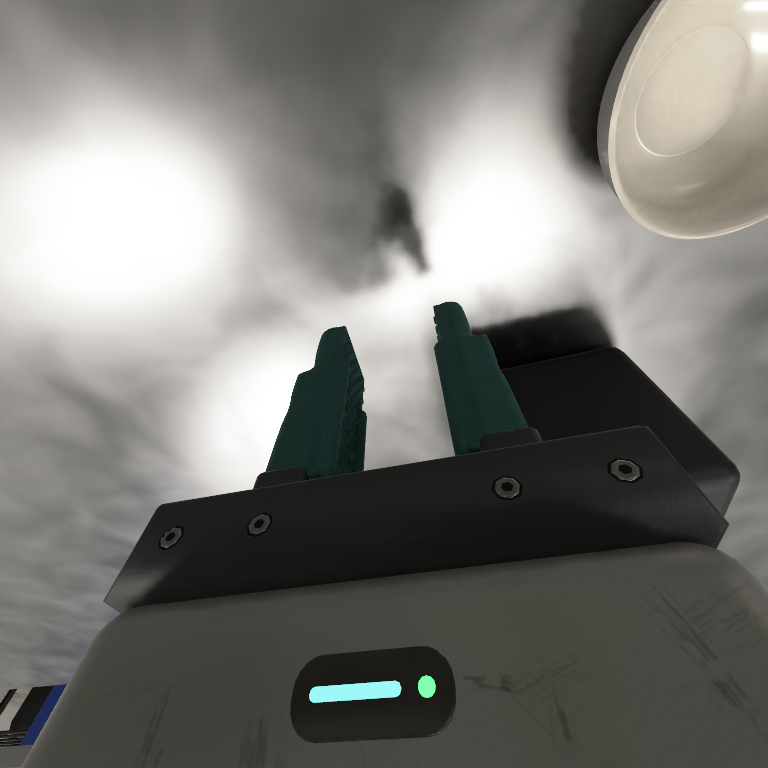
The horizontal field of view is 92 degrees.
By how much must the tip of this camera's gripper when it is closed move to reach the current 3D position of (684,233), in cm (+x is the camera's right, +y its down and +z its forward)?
(11.1, -4.2, -1.0)

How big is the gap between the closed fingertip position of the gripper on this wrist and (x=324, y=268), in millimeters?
70

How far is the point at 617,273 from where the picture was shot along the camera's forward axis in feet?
0.633

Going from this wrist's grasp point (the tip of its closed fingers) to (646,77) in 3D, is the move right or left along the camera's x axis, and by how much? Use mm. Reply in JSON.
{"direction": "right", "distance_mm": 95}

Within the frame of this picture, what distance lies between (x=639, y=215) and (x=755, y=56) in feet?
0.234

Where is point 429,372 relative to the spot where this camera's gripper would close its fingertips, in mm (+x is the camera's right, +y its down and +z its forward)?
(23, 9, 78)

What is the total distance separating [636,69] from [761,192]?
0.222ft

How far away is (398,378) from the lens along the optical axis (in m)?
0.234

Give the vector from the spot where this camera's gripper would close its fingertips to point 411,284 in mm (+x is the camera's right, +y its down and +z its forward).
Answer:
(10, -37, 45)

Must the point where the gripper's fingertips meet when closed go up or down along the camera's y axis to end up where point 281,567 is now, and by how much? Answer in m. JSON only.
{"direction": "down", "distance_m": 0.045}

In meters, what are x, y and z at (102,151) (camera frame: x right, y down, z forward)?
(-0.124, -0.102, 0.162)

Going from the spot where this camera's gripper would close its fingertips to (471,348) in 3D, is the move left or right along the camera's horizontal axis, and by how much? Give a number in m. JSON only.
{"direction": "right", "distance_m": 0.021}

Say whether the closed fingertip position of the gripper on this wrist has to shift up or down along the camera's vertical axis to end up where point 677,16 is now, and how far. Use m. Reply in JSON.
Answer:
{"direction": "up", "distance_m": 0.112}

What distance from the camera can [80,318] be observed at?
0.211 metres

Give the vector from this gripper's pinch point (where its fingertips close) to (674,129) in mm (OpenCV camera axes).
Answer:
(113, -88, -2)

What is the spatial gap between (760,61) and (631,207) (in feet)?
0.238

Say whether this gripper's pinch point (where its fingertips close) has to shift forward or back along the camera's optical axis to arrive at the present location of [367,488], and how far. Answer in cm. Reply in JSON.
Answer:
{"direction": "back", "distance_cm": 8.6}

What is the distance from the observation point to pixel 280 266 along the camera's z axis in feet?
0.630

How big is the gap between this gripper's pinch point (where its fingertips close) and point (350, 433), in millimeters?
48

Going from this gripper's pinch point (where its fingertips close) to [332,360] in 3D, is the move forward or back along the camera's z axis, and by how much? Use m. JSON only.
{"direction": "back", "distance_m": 0.026}
